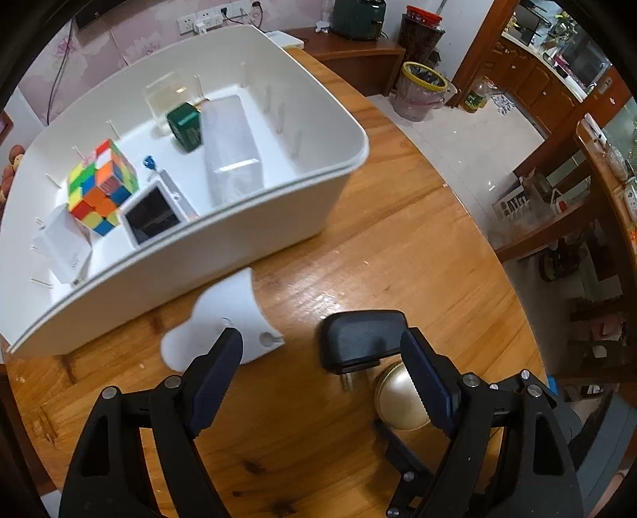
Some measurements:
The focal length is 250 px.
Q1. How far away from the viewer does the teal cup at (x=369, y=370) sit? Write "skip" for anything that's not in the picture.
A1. skip

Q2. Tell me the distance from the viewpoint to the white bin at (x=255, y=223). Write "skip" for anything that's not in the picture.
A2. ~11.0 centimetres

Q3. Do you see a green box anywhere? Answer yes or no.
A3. yes

